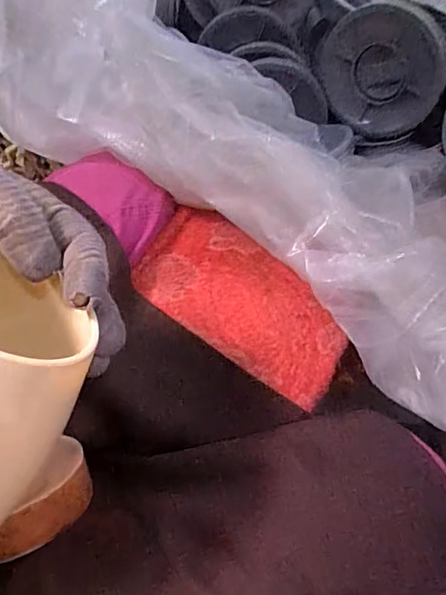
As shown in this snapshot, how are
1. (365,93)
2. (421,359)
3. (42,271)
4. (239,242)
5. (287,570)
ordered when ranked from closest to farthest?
(42,271) → (287,570) → (421,359) → (239,242) → (365,93)

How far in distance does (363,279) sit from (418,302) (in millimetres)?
42

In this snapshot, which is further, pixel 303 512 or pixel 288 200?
pixel 288 200

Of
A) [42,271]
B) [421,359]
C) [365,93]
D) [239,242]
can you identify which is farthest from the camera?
[365,93]

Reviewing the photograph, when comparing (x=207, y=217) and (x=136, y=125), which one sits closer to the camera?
(x=136, y=125)

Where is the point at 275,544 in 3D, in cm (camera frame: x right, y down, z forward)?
(3.0, 14.4, 28.8)

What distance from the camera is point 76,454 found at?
34.8 cm

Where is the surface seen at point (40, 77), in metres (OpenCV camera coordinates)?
(-0.187, -0.225, 0.498)

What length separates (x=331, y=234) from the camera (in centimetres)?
38.3

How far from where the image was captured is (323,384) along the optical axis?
385mm

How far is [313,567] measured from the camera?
0.283m

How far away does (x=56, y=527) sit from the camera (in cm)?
31.8

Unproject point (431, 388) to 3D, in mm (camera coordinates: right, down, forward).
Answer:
(156, 68, 372)

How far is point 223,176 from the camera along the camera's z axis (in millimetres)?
384

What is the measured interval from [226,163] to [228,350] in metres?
0.146

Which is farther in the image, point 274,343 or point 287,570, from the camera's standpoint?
point 274,343

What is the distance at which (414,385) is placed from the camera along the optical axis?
37.3 cm

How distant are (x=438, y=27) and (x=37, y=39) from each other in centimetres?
41.2

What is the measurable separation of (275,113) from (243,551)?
1.146 feet

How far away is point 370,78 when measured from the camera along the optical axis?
541 mm

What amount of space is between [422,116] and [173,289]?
0.340m

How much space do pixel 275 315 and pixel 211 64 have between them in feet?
0.691

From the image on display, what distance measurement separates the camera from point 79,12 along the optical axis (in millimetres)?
481
